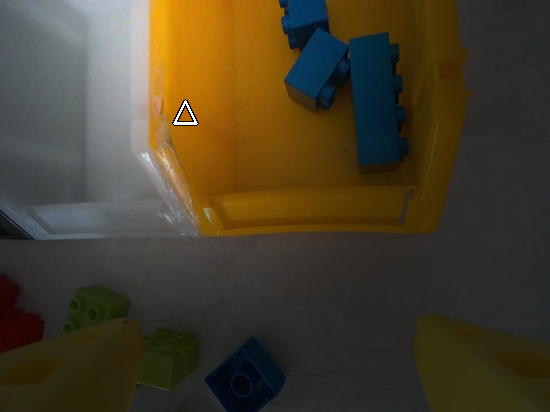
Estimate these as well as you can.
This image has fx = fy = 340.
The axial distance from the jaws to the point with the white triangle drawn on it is 3.5 in.
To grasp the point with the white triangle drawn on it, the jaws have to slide left.
